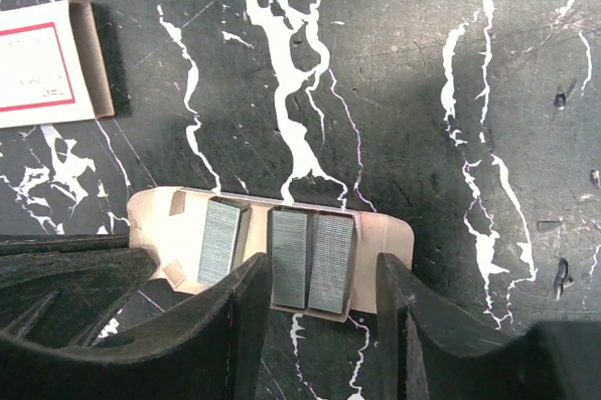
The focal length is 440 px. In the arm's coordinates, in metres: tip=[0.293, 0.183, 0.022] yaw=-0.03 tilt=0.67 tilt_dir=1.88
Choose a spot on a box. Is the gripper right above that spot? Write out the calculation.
Box: at (12, 61)
Spot straight below the gripper: (322, 261)
Gap right in the picture ≈ -0.110 m
Gap up in the picture ≈ 0.068 m
Picture right, in the arm's axes = (cos(yaw), sin(yaw)) = (cos(-0.03), sin(-0.03)) = (1.000, -0.030)
Picture up, in the arm's axes = (-sin(yaw), cos(yaw)) = (0.030, 1.000)
Move = gap right × picture right + gap up × picture up = -0.110 × (1.000, -0.030) + 0.068 × (0.030, 1.000) = (-0.108, 0.071) m
Target = tip + move = (0.293, 0.183) + (-0.108, 0.071) = (0.185, 0.254) m
Length of the move = √((-0.108)² + 0.071²) = 0.129 m
Lined up (within 0.02 m)? 0.129 ≥ 0.02, so no
